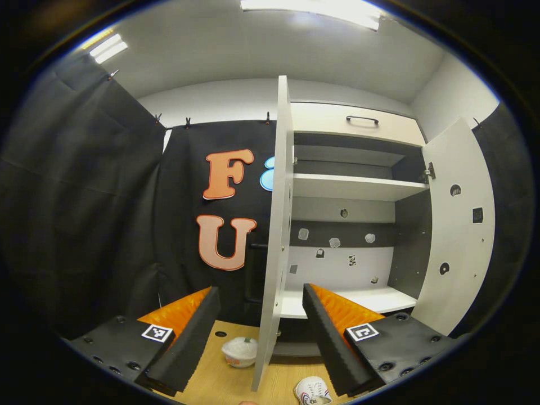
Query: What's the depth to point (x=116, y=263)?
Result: 51.6 cm
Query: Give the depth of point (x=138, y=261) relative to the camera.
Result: 66.1 cm
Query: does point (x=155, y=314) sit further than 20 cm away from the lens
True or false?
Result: False
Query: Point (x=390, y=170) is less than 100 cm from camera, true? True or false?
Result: True
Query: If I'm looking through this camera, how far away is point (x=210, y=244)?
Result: 86.3 cm
